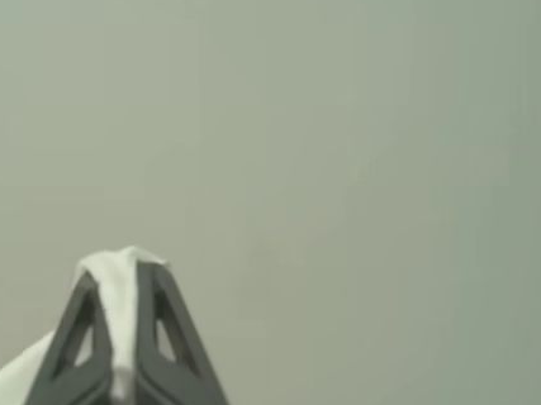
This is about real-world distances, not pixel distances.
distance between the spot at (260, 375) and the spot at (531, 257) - 19.3 centimetres.
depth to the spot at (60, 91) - 42.2 centimetres.
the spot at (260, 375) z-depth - 45.3 centimetres.
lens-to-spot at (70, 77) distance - 42.2 centimetres.
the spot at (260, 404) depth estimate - 45.4 centimetres.
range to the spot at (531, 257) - 46.3 centimetres.
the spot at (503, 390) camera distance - 47.4 centimetres.
